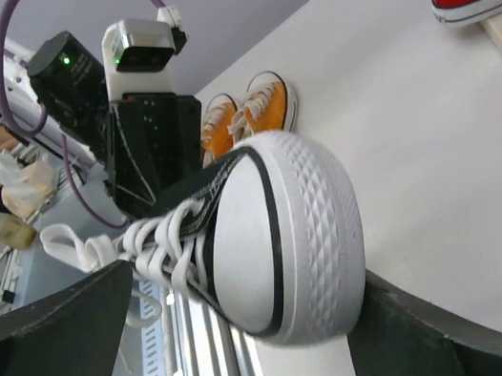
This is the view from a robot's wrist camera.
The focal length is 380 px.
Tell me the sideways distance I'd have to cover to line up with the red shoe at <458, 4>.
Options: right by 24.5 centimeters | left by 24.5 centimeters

right by 24.5 centimeters

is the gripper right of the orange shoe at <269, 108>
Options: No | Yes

No

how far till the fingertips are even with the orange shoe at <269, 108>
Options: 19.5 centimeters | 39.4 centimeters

39.4 centimeters

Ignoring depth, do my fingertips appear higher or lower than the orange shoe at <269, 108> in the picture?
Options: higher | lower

lower

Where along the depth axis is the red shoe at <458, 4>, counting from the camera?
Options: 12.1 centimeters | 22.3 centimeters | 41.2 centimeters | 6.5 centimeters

41.2 centimeters

